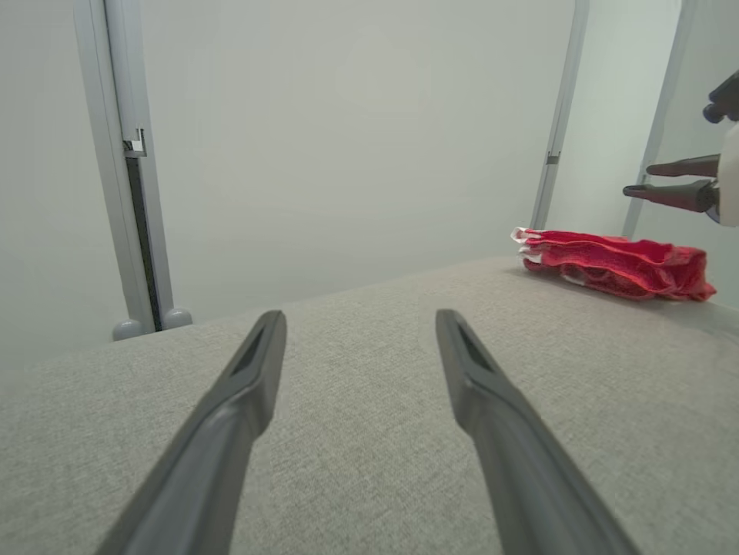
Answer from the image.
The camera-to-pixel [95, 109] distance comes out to 47 cm.
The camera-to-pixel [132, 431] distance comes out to 19 cm.
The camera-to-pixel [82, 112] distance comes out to 46 cm.
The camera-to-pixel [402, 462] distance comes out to 17 cm.
